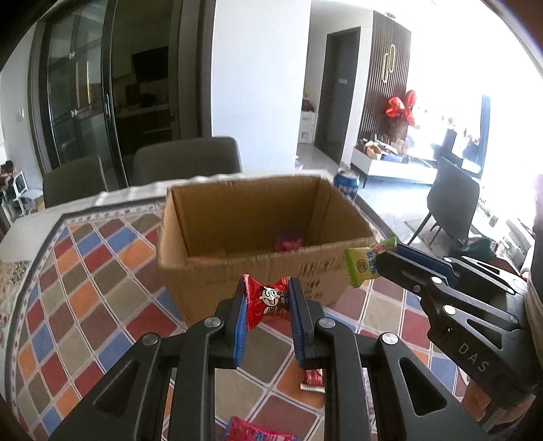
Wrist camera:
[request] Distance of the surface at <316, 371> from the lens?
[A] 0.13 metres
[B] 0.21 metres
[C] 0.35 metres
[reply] B
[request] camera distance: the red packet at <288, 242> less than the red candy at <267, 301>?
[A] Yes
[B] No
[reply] B
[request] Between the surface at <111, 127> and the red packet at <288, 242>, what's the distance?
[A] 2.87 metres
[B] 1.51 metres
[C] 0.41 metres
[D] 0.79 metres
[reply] B
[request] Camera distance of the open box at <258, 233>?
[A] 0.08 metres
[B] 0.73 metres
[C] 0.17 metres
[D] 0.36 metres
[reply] D
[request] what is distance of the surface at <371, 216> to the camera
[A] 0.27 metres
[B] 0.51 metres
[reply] B
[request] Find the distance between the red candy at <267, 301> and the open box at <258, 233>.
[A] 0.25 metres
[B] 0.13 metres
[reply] A
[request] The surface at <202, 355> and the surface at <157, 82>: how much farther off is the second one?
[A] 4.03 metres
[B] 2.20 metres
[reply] B
